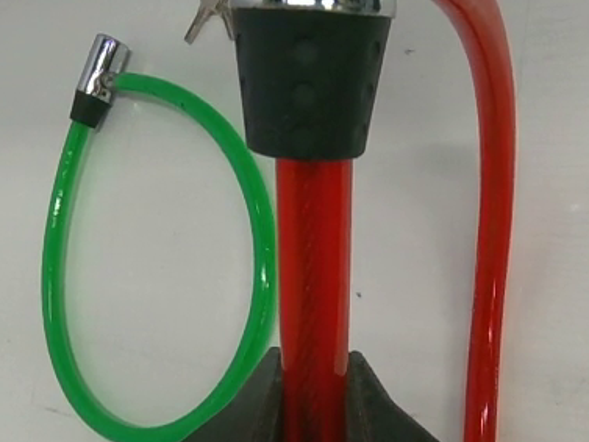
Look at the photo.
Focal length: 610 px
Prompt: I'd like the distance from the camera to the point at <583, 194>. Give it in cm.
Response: Approximately 23.8 cm

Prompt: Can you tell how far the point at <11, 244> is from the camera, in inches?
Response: Approximately 17.7 in

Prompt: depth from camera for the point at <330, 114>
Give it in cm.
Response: Approximately 9.0 cm

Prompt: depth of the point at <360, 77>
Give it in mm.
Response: Approximately 90 mm

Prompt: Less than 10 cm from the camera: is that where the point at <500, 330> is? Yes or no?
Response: No

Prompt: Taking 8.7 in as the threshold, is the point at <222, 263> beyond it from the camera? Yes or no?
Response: Yes

